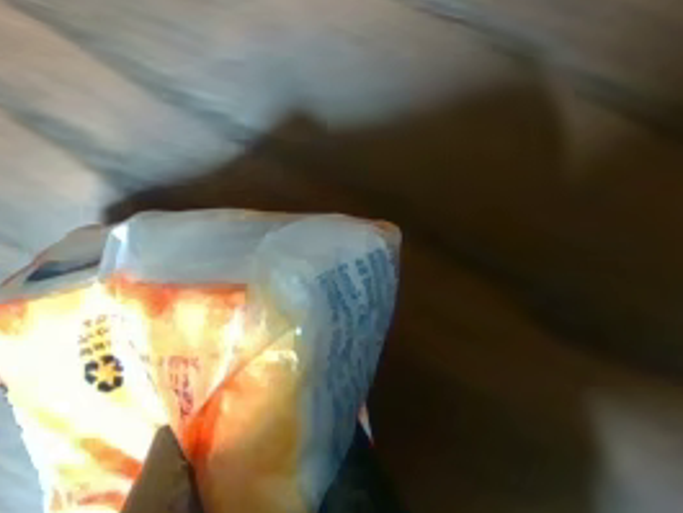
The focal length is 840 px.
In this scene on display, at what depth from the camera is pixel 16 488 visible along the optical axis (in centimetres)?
13.5

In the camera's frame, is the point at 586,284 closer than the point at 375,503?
No

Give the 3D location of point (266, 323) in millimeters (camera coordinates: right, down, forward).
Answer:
(-7, 6, 77)

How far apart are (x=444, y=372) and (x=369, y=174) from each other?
0.087ft

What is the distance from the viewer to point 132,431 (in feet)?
0.311

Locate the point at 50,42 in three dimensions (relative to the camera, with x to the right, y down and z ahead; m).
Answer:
(-0.040, -0.029, 0.109)

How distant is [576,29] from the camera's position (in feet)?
0.298

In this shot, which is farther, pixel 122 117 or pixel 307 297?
pixel 122 117

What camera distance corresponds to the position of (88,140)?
0.112 meters

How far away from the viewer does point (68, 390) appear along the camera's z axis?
0.318 ft

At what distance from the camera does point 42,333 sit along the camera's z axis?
0.313ft

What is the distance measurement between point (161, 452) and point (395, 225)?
39mm

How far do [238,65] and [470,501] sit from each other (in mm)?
63

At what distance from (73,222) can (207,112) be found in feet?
0.091

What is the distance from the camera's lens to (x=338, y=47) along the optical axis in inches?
3.88

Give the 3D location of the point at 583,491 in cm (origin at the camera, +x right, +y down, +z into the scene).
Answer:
(2.9, 2.8, 10.7)

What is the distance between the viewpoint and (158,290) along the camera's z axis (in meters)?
0.081

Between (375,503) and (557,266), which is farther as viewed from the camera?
(557,266)

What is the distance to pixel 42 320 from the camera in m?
0.095

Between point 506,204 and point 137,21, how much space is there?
2.03 inches
